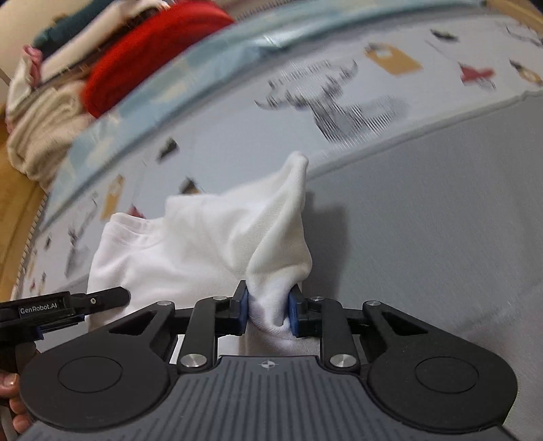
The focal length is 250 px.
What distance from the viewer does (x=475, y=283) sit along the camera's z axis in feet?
0.473

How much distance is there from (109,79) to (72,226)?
47.0cm

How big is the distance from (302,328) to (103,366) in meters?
0.072

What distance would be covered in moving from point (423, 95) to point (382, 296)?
0.263 m

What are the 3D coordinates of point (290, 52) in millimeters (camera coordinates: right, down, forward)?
(45, -391, 464)

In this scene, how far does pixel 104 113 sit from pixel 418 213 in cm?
94.9

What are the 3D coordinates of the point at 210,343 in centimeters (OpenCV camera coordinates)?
(-1.7, 3.3, 6.6)

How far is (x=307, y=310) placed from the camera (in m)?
0.098

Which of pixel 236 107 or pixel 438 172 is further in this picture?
pixel 236 107

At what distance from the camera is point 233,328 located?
0.093 m

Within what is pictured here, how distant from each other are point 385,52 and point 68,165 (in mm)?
1044

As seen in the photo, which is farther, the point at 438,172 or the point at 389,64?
the point at 389,64

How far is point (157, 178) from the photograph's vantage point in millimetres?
421

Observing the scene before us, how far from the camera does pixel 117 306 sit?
0.197 metres

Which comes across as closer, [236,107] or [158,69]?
[236,107]

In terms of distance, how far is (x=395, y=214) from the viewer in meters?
0.204

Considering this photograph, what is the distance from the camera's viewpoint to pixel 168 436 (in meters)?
0.033

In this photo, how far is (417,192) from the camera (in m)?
0.203

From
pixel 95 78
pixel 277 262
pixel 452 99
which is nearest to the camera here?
pixel 277 262

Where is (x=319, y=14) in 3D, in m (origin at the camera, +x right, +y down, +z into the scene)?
(0.136, -0.588, 0.504)

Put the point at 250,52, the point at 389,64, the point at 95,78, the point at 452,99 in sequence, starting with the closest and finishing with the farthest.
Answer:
1. the point at 452,99
2. the point at 389,64
3. the point at 250,52
4. the point at 95,78

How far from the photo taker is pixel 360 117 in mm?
279

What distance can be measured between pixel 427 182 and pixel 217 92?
47.5cm
